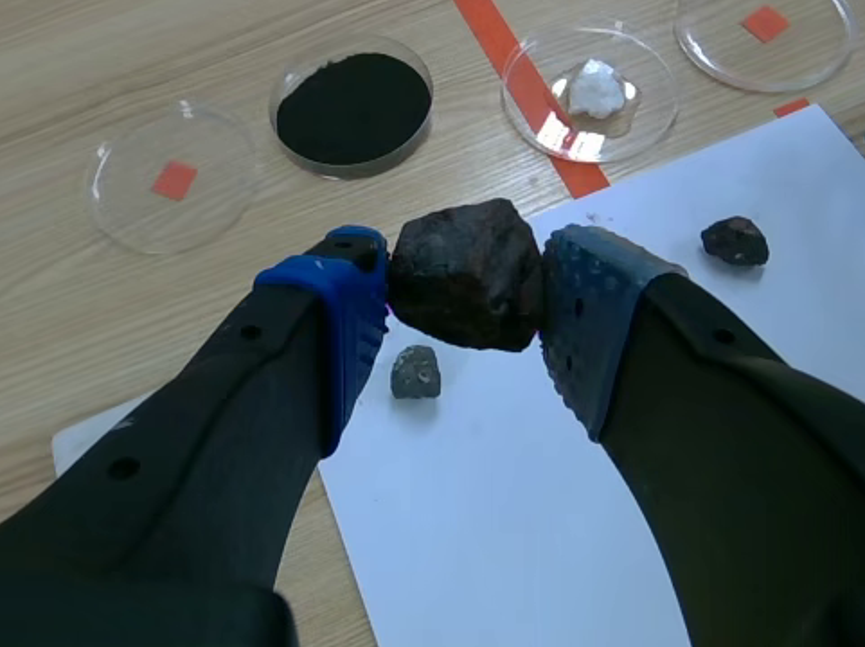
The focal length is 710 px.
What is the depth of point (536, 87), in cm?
37.8
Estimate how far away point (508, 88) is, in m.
0.379
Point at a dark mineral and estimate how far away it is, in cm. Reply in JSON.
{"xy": [736, 241], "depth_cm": 31.0}
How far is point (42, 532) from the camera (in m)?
0.068
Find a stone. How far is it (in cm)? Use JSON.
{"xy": [464, 272], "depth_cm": 12.9}
